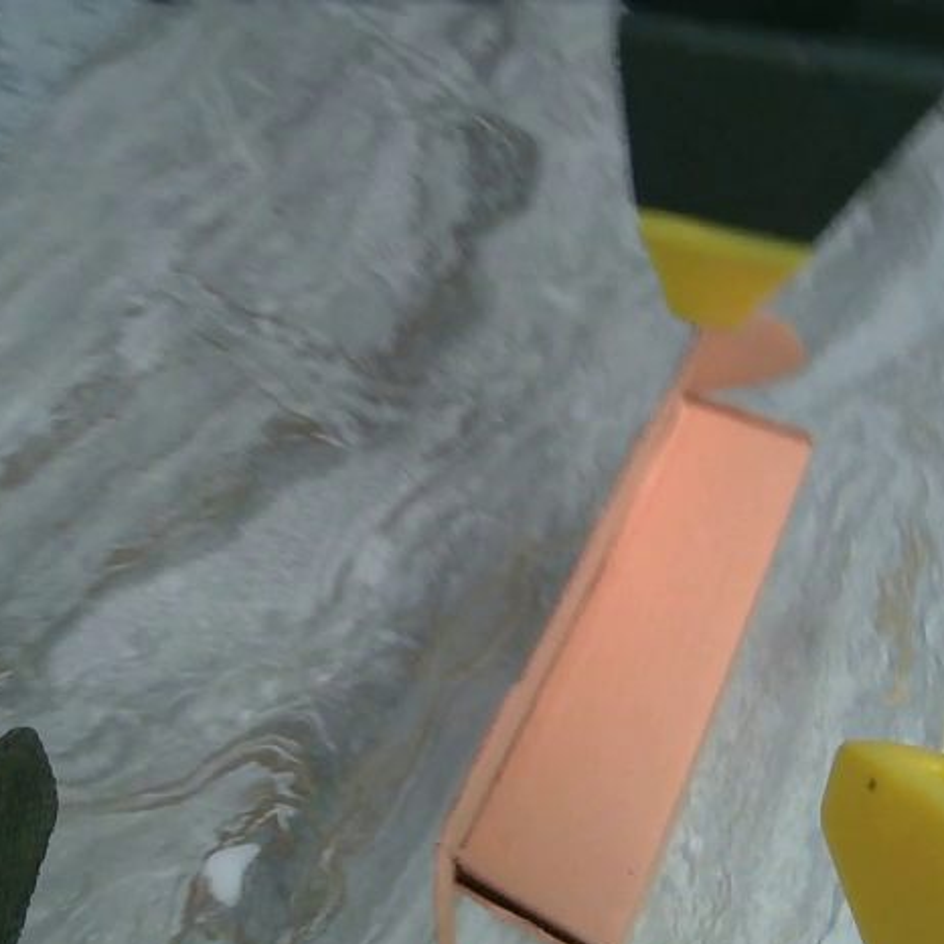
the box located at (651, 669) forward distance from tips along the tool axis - 3.6 inches
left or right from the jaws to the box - right
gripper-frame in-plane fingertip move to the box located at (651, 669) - right 2.2 inches and down 2.1 inches
